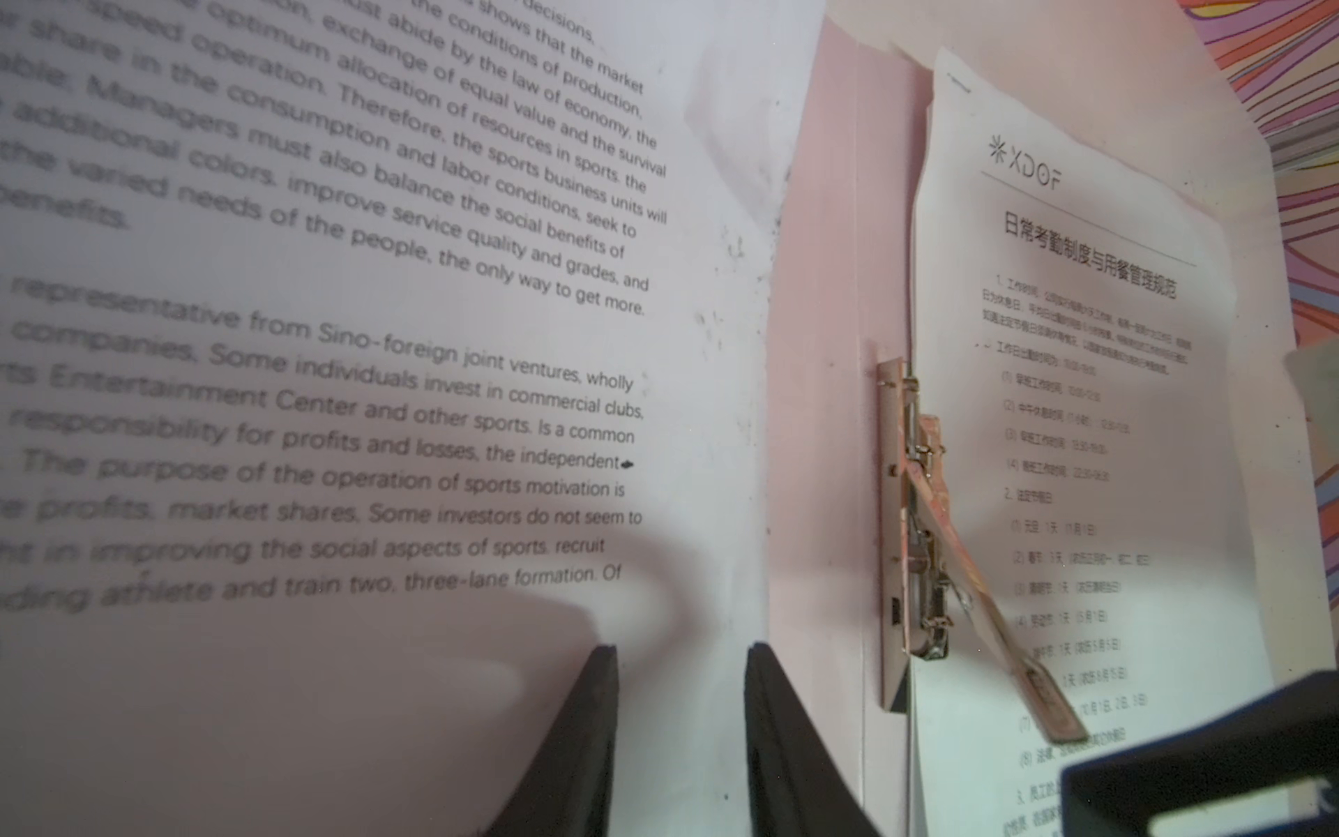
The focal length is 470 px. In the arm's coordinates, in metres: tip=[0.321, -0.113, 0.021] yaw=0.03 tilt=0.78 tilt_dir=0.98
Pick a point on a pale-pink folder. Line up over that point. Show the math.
Pale-pink folder: at (819, 434)
Spot straight below the gripper: (644, 664)
Offset right in the picture: about 0.055 m
Offset up in the picture: about 0.049 m
Picture right, in the arm's axes = (cos(yaw), sin(yaw)) = (cos(0.03), sin(0.03)) = (1.000, 0.030)
Picture up, in the arm's axes = (-sin(yaw), cos(yaw)) = (-0.030, 1.000)
Move = offset right * picture right + offset up * picture up = 0.055 * (1.000, 0.030) + 0.049 * (-0.030, 1.000) = (0.054, 0.051) m
New position = tip + move = (0.321, -0.113) + (0.054, 0.051) = (0.375, -0.062) m
Distance to move = sqrt(0.054^2 + 0.051^2) = 0.074 m
Lined up to begin with (within 0.02 m)? 0.074 >= 0.02, so no
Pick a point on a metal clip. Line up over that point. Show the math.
Metal clip: at (904, 523)
Spot straight below the gripper: (644, 664)
Offset right in the picture: about 0.084 m
Offset up in the picture: about 0.024 m
Picture right, in the arm's axes = (cos(yaw), sin(yaw)) = (cos(0.03), sin(0.03)) = (1.000, 0.030)
Picture up, in the arm's axes = (-sin(yaw), cos(yaw)) = (-0.030, 1.000)
Move = offset right * picture right + offset up * picture up = 0.084 * (1.000, 0.030) + 0.024 * (-0.030, 1.000) = (0.083, 0.027) m
New position = tip + move = (0.321, -0.113) + (0.083, 0.027) = (0.404, -0.086) m
Distance to move = sqrt(0.083^2 + 0.027^2) = 0.087 m
Lined up to begin with (within 0.02 m)? 0.087 >= 0.02, so no
